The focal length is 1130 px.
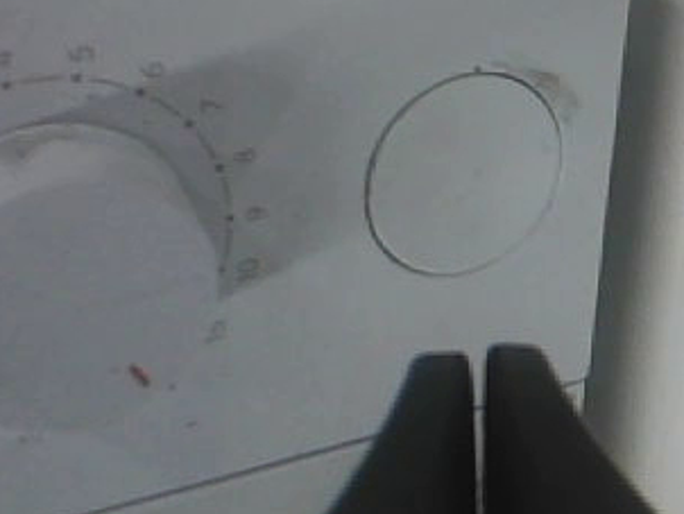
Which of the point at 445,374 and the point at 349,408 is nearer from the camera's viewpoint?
the point at 445,374

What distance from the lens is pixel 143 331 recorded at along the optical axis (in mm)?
149

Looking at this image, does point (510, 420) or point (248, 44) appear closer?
point (510, 420)

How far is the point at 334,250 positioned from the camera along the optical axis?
175 mm

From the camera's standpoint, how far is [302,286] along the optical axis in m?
0.17

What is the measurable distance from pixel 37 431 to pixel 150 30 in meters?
0.05

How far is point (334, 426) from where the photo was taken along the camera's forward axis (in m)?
0.19

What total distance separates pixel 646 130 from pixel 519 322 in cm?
4.4

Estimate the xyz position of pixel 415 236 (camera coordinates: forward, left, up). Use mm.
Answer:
(180, -12, 3)

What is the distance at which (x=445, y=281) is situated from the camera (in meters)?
0.19

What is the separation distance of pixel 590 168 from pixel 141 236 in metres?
0.08

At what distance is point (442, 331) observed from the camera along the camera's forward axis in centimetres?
19.0

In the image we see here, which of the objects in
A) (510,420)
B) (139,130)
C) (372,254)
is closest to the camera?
(510,420)

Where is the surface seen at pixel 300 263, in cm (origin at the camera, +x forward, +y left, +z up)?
(17.3, 0.6, -0.1)

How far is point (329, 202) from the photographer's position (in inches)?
6.72

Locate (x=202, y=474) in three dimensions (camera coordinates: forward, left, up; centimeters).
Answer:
(18.4, 2.1, -3.3)

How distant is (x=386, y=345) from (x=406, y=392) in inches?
3.12

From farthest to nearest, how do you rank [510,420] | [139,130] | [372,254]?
[372,254] > [139,130] > [510,420]

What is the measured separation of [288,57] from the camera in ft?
0.52

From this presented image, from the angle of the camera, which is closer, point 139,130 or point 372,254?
point 139,130

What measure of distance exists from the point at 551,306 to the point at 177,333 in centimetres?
7.4

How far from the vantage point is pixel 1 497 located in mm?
172

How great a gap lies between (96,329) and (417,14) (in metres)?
0.06
